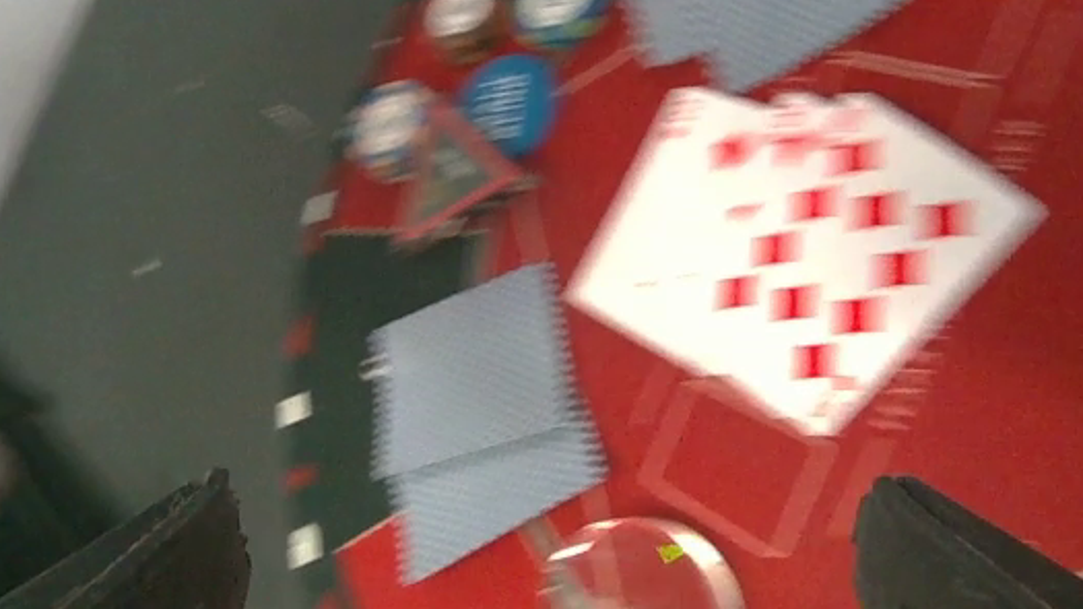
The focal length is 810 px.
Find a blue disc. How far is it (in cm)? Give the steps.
Position in the image: (508, 98)
Edge pixels: (485, 133), (548, 65)
Size in the image = sqrt((548 - 485)**2 + (133 - 65)**2) = 93 px
Actual size ~ 3.7 cm
Distance = focal length * actual size / size in the image = 810 * 3.7 / 93 = 32.2 cm
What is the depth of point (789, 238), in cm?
24.4
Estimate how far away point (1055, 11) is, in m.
0.22
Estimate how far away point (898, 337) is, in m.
0.22
